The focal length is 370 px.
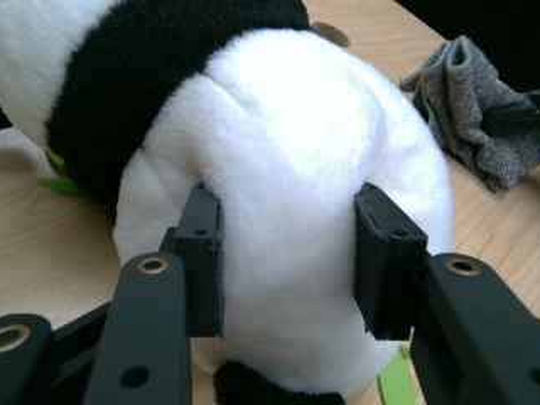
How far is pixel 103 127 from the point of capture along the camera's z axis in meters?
0.096

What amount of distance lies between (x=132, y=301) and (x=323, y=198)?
50 millimetres

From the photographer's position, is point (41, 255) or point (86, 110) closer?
point (86, 110)

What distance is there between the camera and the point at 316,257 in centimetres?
9.1

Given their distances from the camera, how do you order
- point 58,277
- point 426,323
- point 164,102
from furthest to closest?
1. point 58,277
2. point 164,102
3. point 426,323

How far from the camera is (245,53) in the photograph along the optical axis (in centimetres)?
9.5

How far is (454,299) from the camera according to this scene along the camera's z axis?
0.212ft

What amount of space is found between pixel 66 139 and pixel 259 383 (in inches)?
3.39

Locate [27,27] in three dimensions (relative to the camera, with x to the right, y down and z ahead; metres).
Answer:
(-0.062, -0.045, 0.089)

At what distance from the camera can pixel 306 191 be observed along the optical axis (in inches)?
3.52

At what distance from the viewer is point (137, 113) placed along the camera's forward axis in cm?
9.5

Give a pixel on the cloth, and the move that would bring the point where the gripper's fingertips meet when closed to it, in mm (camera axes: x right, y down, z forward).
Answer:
(469,110), offset (165, -85, 203)

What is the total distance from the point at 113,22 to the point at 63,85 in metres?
0.021

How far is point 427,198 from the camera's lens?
11.7 cm

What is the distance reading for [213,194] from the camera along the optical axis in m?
0.093

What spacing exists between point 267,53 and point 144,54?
3.2 cm

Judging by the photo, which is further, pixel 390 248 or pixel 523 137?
pixel 523 137

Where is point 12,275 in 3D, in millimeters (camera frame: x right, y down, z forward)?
(-106, 30, 143)
